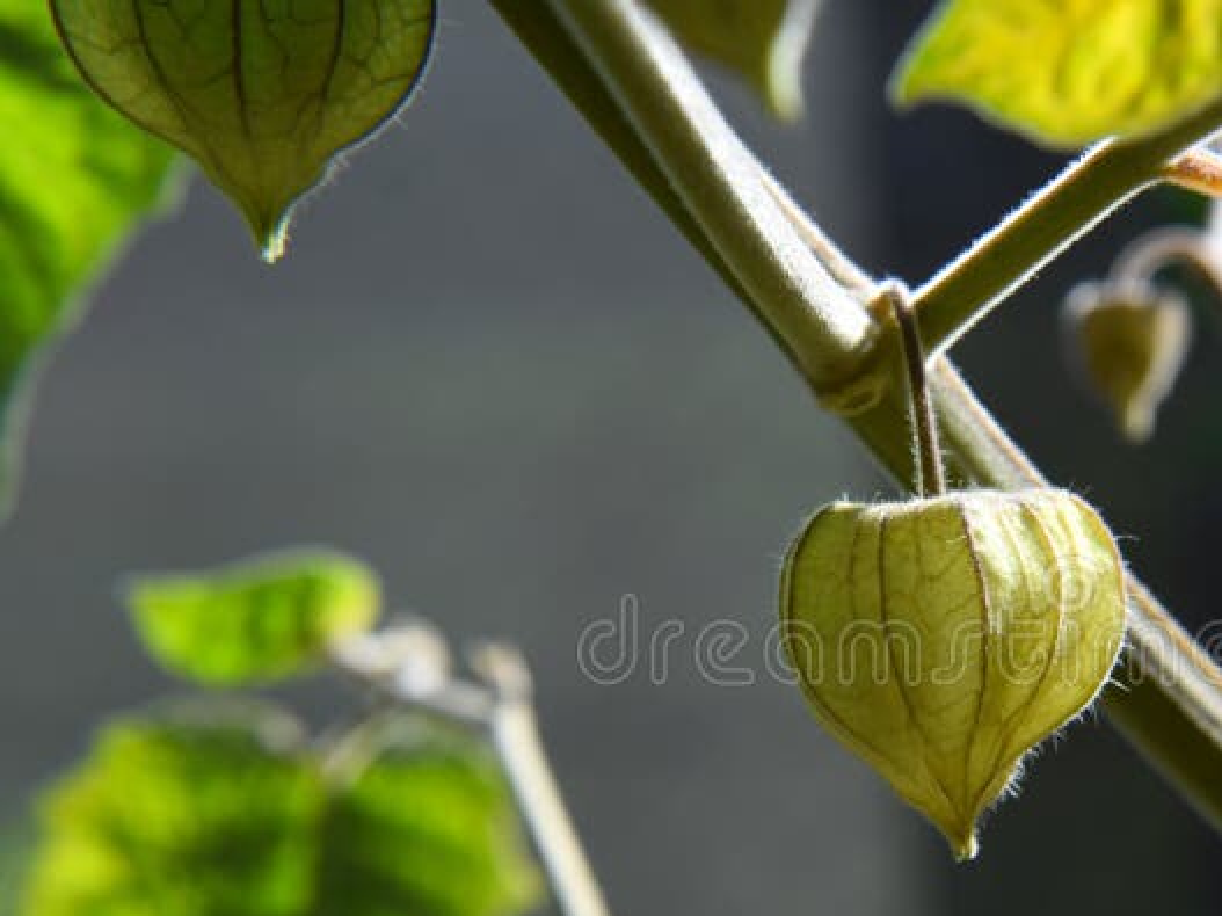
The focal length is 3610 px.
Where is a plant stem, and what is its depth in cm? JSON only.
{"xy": [917, 393], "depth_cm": 32.5}
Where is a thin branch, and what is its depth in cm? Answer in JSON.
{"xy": [1220, 182], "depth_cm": 34.3}
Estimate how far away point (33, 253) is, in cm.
46.5
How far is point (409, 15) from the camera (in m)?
0.342
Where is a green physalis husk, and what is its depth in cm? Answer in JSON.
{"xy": [951, 634], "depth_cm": 35.4}
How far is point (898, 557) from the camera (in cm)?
34.9
